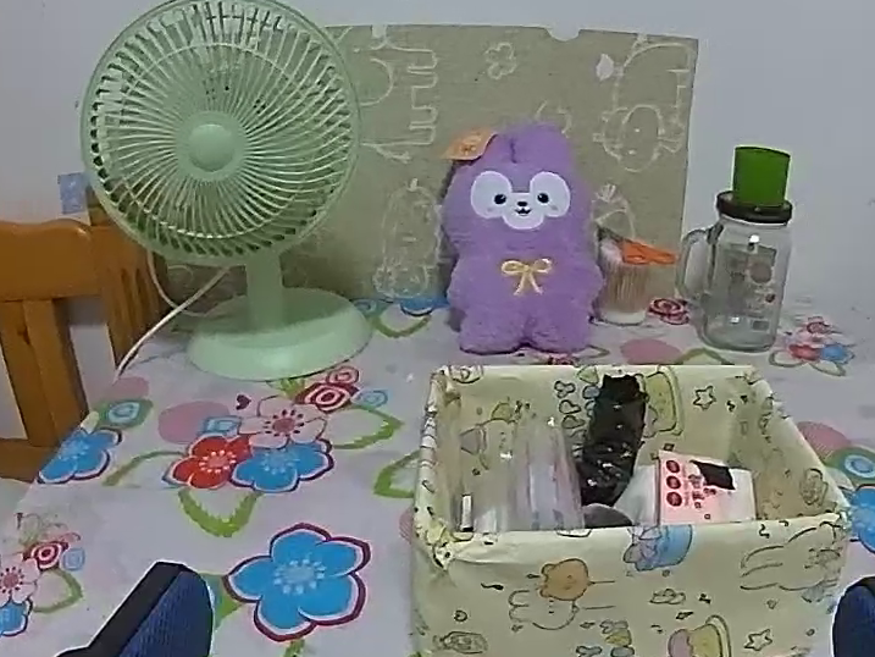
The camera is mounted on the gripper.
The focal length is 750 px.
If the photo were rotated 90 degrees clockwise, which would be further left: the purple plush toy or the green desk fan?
The purple plush toy.
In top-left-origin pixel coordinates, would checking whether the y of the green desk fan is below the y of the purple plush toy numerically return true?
Yes.
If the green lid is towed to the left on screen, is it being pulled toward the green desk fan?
Yes.
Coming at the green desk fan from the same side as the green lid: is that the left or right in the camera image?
Right.
